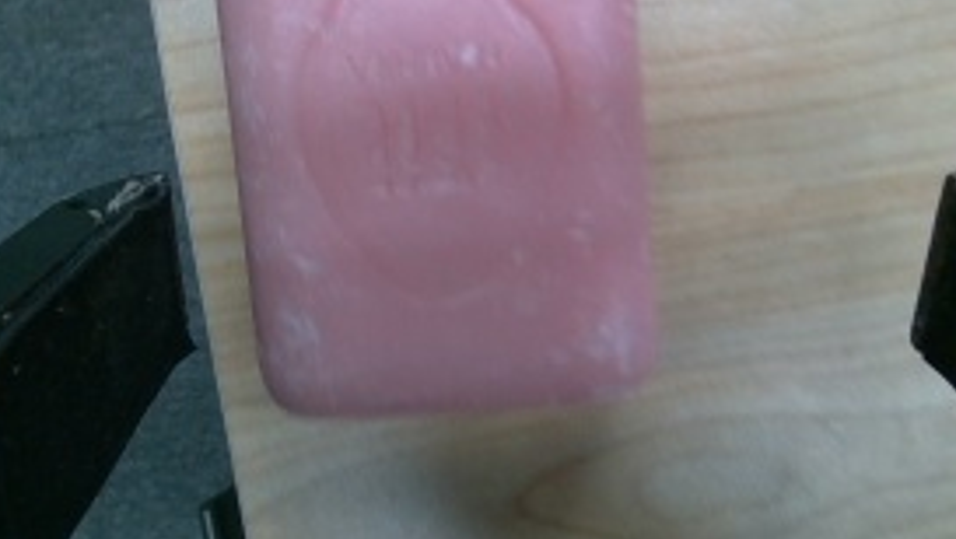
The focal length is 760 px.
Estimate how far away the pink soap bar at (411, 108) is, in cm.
9.5
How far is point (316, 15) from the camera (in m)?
0.092
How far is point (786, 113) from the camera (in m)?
0.119
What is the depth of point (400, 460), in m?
0.127
